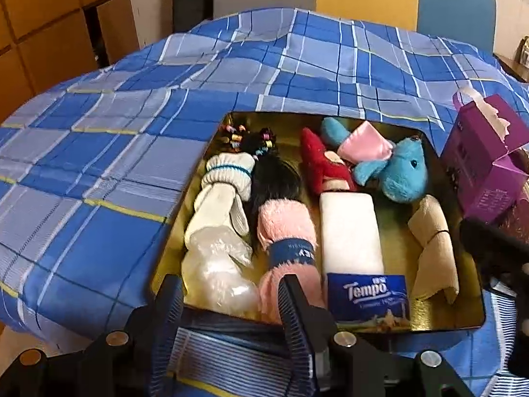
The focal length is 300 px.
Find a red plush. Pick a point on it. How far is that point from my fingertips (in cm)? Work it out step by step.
Where the fingertips would meet: at (229, 280), depth ≈ 13.1 cm
Red plush: at (327, 173), depth ≈ 30.0 cm
Ahead = object depth - fingertip depth = 30.0 - 13.1 = 16.9 cm
Right of the fingertips ≈ 10.2 cm
Down from the fingertips ≈ -6.5 cm
Distance = √(ahead² + right² + down²) = √(16.9² + 10.2² + (-6.5)²) = 20.8 cm
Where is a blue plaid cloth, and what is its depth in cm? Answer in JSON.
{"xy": [46, 232], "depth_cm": 32.9}
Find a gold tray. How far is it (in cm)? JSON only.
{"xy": [431, 313], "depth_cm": 21.7}
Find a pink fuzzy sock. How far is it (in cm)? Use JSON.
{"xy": [283, 219], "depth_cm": 26.5}
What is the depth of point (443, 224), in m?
0.234
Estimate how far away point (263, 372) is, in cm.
21.4
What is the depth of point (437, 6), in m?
0.698
